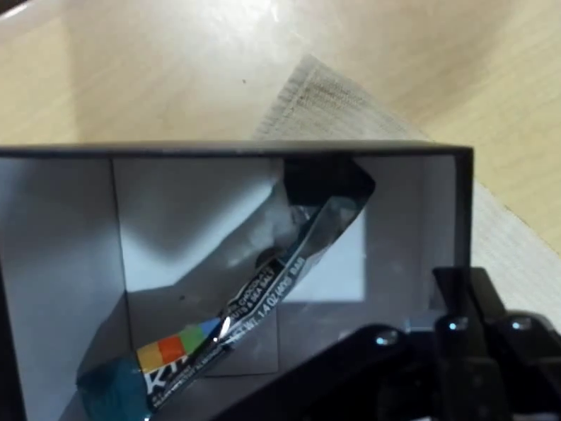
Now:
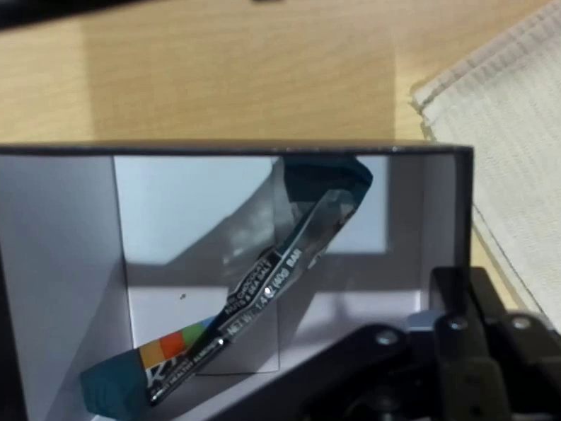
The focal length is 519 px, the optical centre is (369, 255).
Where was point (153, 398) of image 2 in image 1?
moved
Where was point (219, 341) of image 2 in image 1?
moved
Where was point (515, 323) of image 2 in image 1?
on the gripper
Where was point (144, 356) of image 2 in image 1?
moved
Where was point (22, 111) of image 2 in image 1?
out of view
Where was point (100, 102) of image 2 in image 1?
out of view
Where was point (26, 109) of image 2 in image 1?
out of view
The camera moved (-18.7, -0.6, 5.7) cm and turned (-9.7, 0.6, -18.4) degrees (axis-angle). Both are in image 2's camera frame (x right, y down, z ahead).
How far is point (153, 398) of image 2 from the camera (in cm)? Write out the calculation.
Same point in image 1: it moved, so can't triangulate
Depth ≈ 20.0 cm
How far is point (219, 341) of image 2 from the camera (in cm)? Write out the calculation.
Same point in image 1: it moved, so can't triangulate
Depth ≈ 20.0 cm
